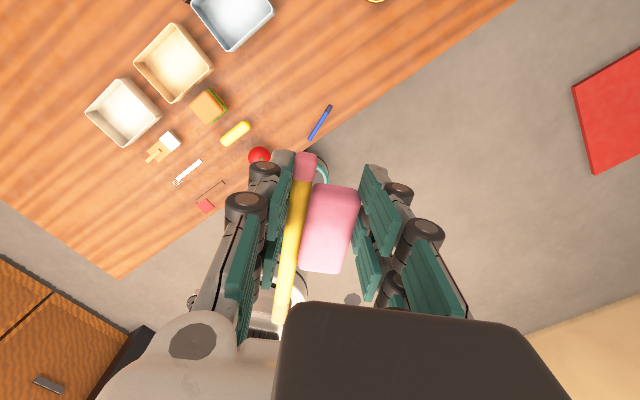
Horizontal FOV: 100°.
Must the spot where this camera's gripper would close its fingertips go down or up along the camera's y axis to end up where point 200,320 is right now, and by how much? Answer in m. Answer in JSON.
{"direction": "down", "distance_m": 0.018}

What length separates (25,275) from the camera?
2072 mm

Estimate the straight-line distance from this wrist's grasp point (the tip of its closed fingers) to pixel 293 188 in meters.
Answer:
0.022

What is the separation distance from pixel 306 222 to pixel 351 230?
0.028m

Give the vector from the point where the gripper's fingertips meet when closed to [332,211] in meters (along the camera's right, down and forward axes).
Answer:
(0.005, 0.001, 0.004)

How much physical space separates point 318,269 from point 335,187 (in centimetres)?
5.6

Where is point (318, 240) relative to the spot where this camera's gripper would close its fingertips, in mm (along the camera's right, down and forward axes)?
(-3, 19, 13)

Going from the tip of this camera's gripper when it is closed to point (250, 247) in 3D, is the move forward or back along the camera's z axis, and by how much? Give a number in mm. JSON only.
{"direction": "back", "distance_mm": 74}

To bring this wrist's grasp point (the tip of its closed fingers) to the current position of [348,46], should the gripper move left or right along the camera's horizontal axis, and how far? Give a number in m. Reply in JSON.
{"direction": "right", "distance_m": 0.076}

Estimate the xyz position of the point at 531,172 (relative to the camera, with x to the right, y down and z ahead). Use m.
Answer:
(1.389, -0.181, 1.755)

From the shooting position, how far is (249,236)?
0.260ft

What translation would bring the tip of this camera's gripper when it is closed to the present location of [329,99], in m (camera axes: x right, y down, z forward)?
(0.026, -0.304, 0.646)

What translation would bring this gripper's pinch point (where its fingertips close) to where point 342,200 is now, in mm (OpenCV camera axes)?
(10, -5, 1)

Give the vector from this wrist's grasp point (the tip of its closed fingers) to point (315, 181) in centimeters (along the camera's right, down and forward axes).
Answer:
(-2.9, -11.3, 140.8)

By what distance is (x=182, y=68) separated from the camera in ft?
2.467

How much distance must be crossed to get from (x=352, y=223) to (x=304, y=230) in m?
0.030

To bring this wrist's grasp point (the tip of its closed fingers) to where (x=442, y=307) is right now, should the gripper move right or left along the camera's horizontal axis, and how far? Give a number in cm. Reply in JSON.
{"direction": "right", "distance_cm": 3.0}

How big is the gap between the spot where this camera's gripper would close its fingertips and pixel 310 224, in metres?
0.015

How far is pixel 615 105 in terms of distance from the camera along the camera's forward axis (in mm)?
1525

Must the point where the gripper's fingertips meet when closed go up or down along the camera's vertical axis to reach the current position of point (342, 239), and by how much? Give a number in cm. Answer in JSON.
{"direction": "down", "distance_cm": 1.9}
